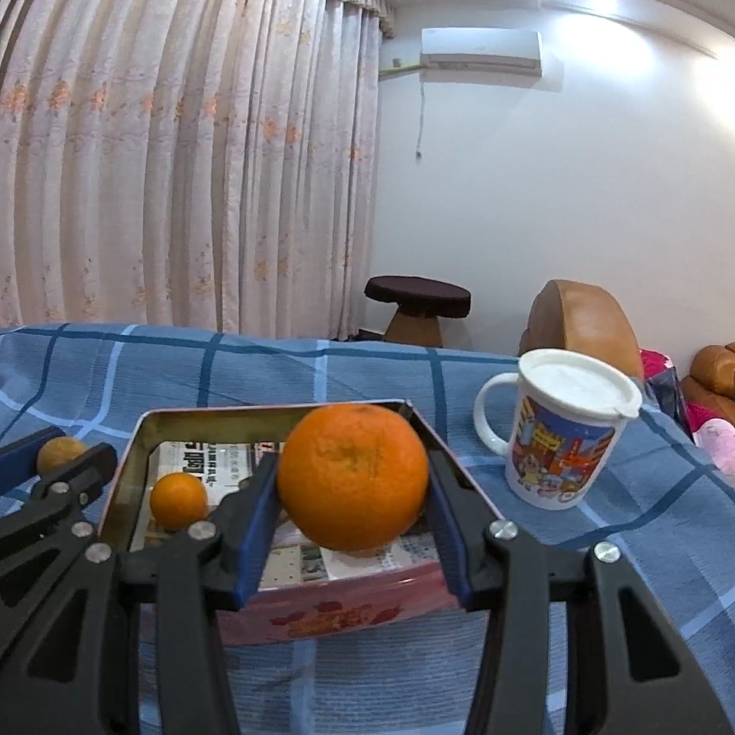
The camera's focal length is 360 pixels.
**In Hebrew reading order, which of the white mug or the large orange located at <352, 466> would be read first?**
the white mug

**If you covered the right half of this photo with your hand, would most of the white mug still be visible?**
no

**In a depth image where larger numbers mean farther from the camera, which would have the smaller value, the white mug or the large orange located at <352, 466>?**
the large orange

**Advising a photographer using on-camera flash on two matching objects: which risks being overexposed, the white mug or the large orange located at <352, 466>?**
the large orange

